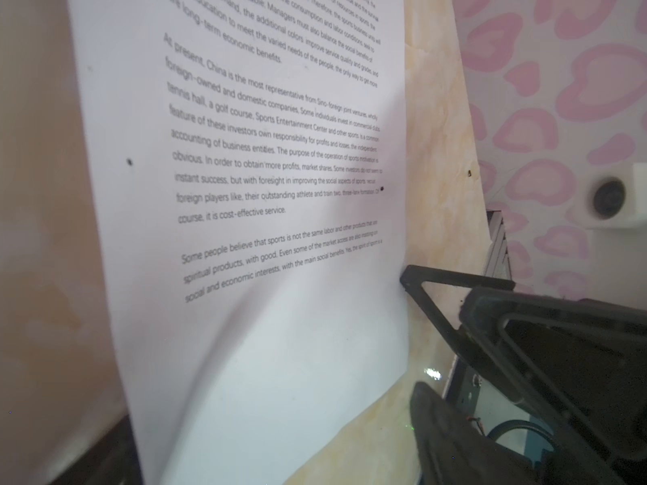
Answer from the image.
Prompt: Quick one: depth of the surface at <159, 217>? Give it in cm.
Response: 9 cm

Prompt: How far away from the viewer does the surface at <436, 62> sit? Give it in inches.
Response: 10 in

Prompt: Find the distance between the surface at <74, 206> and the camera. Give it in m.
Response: 0.07 m

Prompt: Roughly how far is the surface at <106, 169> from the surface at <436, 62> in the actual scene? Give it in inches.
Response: 11 in

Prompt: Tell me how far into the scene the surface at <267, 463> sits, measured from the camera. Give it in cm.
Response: 13 cm

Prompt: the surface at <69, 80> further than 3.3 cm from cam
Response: yes

